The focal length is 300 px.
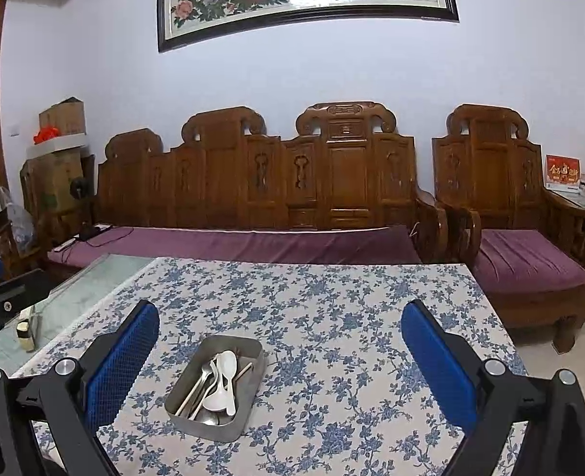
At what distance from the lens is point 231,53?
1461mm

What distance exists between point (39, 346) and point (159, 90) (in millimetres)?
1662

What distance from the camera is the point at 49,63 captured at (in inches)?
66.90

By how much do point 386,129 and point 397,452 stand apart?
4.680ft

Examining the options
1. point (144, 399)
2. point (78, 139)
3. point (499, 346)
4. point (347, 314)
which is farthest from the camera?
point (78, 139)

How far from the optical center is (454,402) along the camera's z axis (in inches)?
2.78

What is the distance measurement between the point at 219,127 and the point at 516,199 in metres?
1.732

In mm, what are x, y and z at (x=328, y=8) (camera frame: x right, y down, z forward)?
(209, -1231, 1256)

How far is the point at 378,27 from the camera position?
1254 mm

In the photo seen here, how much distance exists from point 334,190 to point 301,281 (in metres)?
0.788

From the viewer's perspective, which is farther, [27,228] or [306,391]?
[27,228]

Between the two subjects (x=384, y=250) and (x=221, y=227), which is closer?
(x=384, y=250)

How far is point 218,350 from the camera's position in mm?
573

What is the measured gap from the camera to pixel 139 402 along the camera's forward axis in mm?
442

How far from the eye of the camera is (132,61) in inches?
62.23

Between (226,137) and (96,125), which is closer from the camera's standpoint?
(226,137)

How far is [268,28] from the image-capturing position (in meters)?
1.371

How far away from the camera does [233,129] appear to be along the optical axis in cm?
158.4

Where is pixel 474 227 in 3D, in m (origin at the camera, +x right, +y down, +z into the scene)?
(0.614, -0.027, 0.873)

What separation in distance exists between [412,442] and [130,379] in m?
0.446

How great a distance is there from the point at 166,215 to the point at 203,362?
1421mm

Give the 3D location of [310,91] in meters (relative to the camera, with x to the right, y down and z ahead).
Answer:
(0.101, -0.780, 1.459)

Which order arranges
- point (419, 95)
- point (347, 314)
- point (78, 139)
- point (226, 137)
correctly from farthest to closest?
1. point (78, 139)
2. point (226, 137)
3. point (419, 95)
4. point (347, 314)
